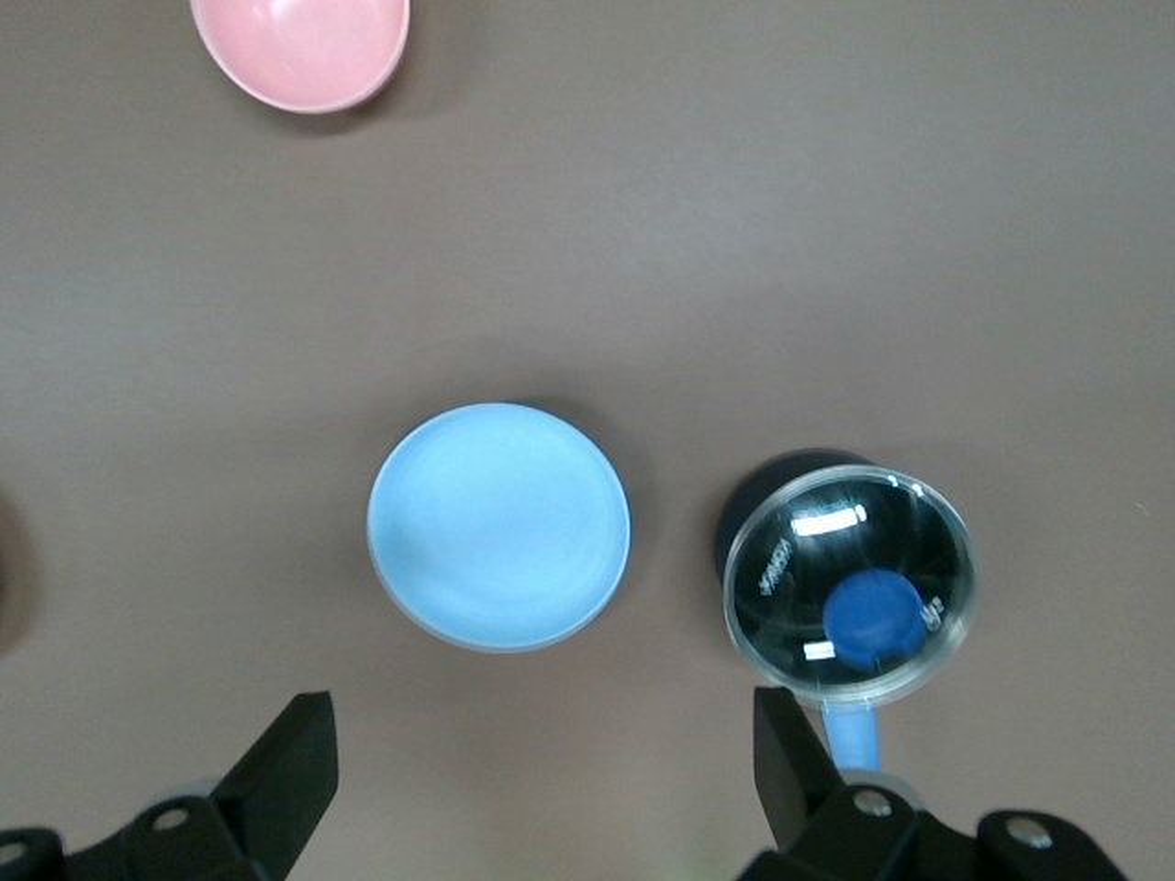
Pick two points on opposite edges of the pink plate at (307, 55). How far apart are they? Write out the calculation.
Real size ≈ 12.1 cm
Edge pixels: (213, 56), (401, 56)
Size in pixels = 401 - 213 = 188 px
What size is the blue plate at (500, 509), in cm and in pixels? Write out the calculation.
Real size ≈ 20.5 cm
Edge pixels: (368, 527), (628, 527)
Size in pixels = 628 - 368 = 260 px
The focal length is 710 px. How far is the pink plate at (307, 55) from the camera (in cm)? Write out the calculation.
Distance from the camera = focal length · real size / size in pixels = 710 · 12.1 / 188 = 45.7 cm
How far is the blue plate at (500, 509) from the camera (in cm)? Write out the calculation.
Distance from the camera = focal length · real size / size in pixels = 710 · 20.5 / 260 = 56.0 cm
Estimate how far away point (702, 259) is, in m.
0.518
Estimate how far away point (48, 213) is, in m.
0.520
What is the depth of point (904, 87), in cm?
49.1
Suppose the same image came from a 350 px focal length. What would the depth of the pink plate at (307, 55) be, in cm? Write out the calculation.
Distance from the camera = focal length · real size / size in pixels = 350 · 12.1 / 188 = 22.5 cm
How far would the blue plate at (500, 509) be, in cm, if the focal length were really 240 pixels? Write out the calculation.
Distance from the camera = focal length · real size / size in pixels = 240 · 20.5 / 260 = 18.9 cm
